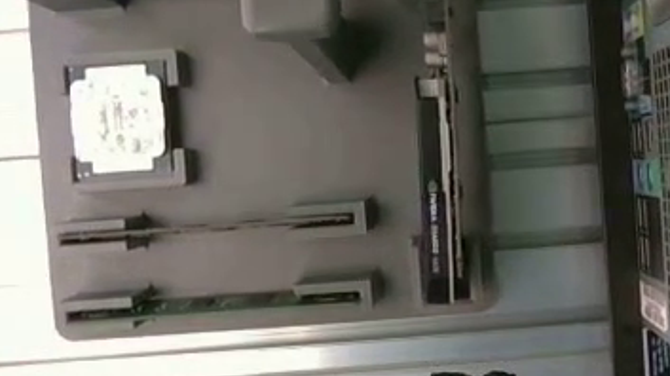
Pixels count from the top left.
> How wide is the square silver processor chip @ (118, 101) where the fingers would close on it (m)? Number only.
0.045
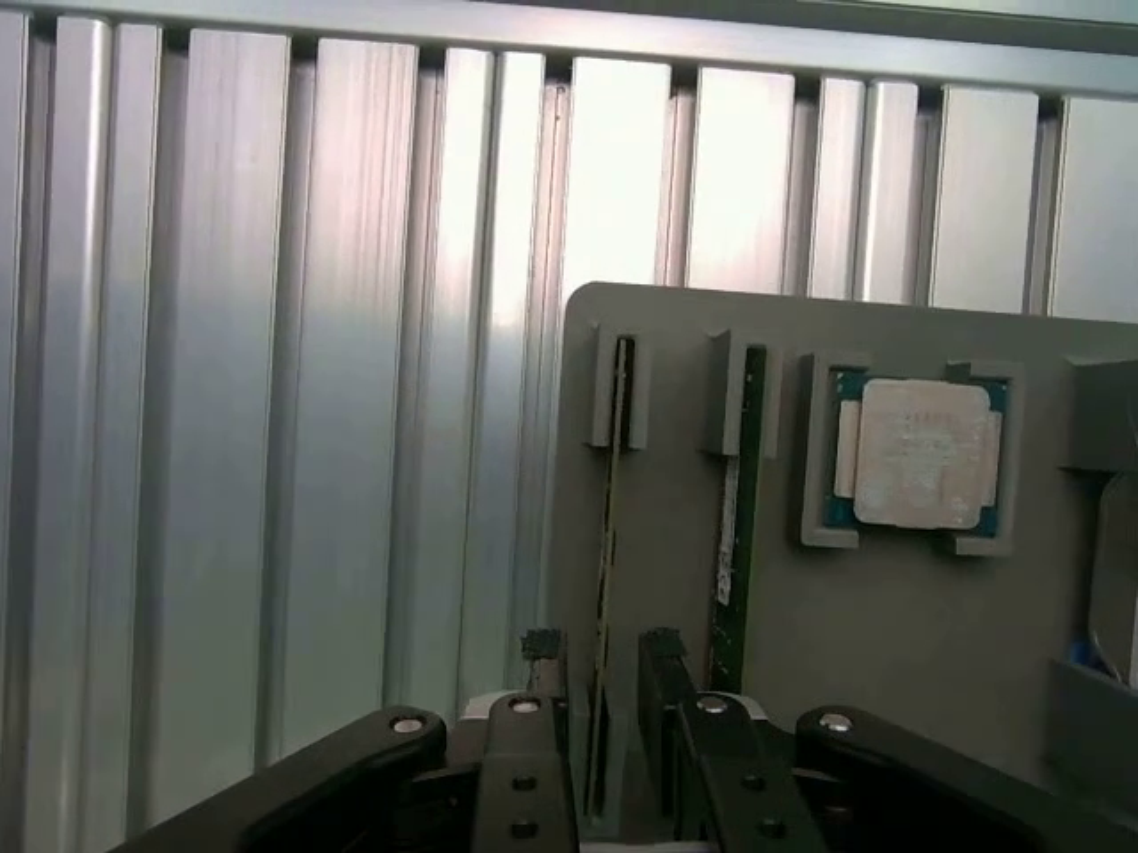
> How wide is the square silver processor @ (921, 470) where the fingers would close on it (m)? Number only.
0.042
